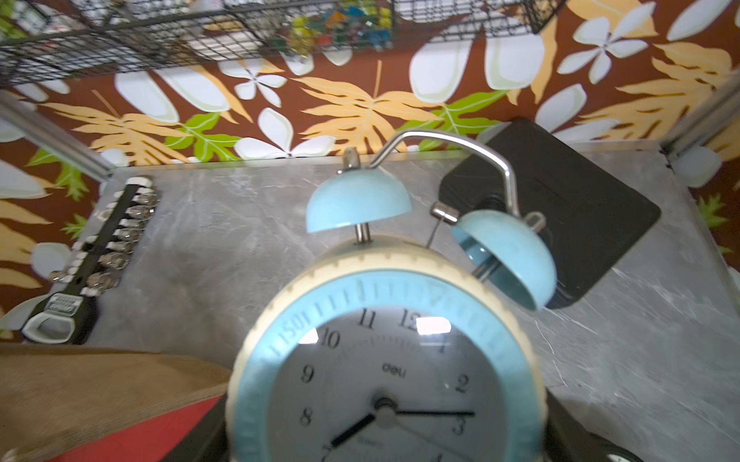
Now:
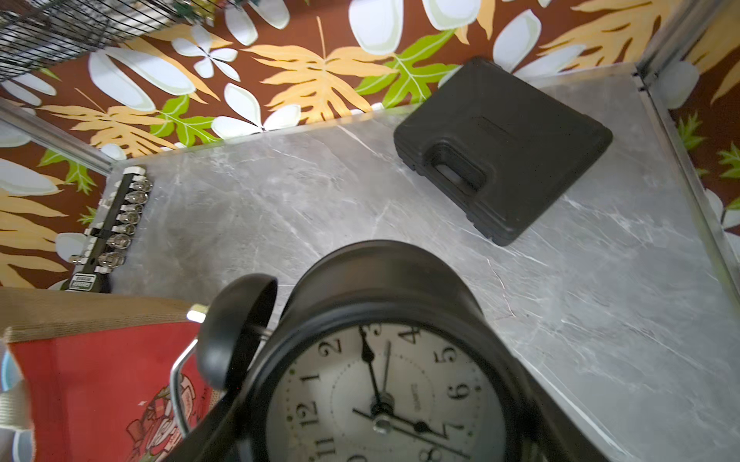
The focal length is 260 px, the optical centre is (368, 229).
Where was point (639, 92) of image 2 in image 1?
[666, 169]
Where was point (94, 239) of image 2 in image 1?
[83, 255]
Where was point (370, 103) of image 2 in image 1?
[407, 144]
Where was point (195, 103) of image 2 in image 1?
[224, 121]
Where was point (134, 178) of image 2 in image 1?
[139, 190]
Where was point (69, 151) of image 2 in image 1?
[65, 152]
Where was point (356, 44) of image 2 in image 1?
[409, 90]
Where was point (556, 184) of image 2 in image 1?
[613, 255]
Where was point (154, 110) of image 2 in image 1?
[176, 122]
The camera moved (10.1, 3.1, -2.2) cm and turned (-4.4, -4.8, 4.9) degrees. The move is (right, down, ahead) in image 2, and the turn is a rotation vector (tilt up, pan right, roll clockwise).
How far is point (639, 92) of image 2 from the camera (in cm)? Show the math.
In image 1: (666, 169)
Lens distortion: small, but non-square pixels can throw off triangulation
Estimated depth ≈ 40.0 cm
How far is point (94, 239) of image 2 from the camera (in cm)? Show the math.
In image 1: (83, 255)
Lens distortion: small
With the camera's turn undone = (83, 255) rotated by (4.4, 4.8, -4.9) degrees = (131, 255)
Parallax in x = 131 − 94 = 37 px
Pixels from centre = 131 − 368 = -237 px
Depth = (focal length × move right − pixels from centre × move ahead) ÷ parallax = (260 × 10.1 − (-237) × (-2.2)) ÷ 37 = (2626 − 521.4) ÷ 37 = 2104.6 ÷ 37 = 56.9 cm
